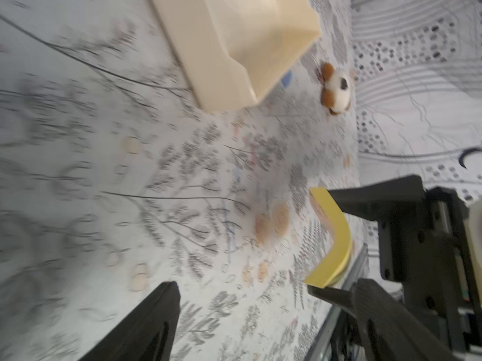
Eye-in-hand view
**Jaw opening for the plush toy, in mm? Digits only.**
50

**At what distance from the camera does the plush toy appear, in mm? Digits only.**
403

